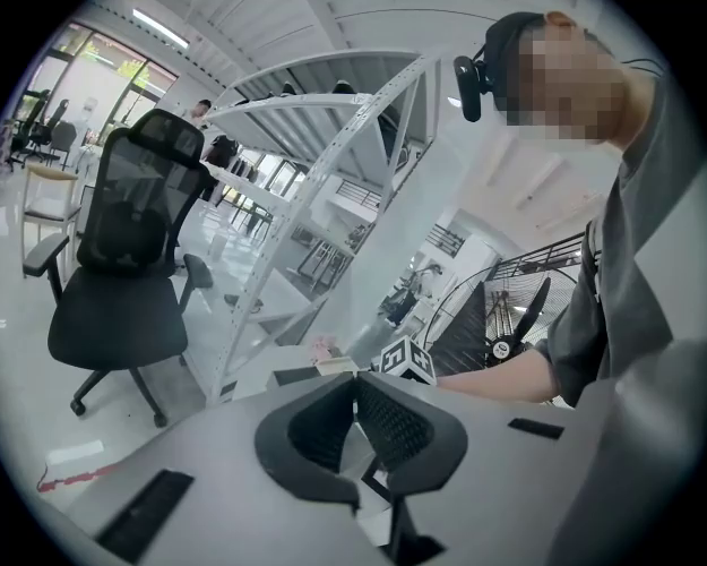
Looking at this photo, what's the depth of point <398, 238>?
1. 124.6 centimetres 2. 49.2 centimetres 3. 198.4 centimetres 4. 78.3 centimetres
4.
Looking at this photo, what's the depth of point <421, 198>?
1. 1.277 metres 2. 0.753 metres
2.
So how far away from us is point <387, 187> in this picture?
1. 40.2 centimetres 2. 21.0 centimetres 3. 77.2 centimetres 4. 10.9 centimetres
3.
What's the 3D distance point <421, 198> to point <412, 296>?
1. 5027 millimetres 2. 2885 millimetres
2.
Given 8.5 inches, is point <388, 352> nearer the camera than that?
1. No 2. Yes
1.
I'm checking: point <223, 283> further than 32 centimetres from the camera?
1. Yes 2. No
1.
